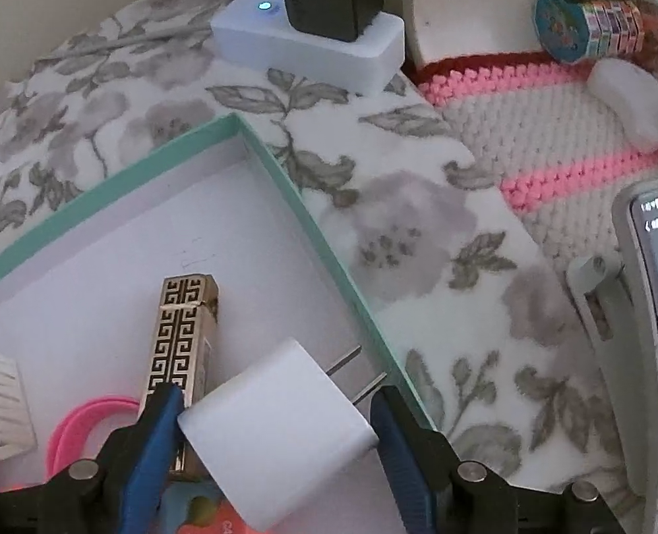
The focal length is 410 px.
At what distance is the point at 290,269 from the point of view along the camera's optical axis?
165 millimetres

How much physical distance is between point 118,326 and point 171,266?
0.04 meters

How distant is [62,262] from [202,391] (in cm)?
11.3

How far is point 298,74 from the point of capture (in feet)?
0.71

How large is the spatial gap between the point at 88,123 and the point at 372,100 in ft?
0.59

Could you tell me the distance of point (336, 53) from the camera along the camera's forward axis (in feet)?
0.62

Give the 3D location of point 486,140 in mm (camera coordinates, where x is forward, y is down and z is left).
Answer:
(199, -67, -86)

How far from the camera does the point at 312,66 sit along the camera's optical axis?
0.21 meters

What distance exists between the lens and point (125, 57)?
0.25 m

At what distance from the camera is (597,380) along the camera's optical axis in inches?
5.35

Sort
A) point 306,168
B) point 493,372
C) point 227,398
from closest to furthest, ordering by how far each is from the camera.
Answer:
point 227,398 < point 493,372 < point 306,168

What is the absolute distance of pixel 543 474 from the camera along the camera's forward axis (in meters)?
0.12

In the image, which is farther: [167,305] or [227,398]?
[167,305]

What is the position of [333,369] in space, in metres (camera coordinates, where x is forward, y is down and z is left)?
(0.146, 0.037, -0.002)

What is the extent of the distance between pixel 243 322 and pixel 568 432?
0.452ft

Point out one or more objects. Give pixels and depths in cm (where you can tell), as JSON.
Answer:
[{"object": "black adapter", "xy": [319, 13], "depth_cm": 17.4}, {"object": "pink crocheted mat", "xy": [529, 118], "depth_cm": 20.5}, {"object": "gold patterned bar", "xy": [183, 341], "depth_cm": 13.3}, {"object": "pink band", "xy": [82, 427]}, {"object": "stand", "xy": [621, 371]}, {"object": "white plug charger", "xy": [279, 434], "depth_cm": 9.4}]

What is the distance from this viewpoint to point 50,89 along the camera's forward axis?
0.25 meters

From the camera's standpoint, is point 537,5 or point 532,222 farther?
point 537,5
